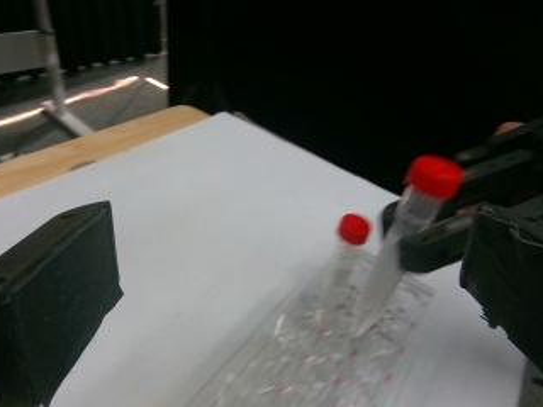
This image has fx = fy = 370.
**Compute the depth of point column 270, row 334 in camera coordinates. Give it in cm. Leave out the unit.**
31.2

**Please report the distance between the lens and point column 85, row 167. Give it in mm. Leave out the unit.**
451

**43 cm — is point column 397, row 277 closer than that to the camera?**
Yes.

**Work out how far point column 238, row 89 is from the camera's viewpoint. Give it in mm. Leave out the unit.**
1433

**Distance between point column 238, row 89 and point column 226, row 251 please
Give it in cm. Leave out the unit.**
116.8

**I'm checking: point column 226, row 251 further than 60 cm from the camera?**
No.

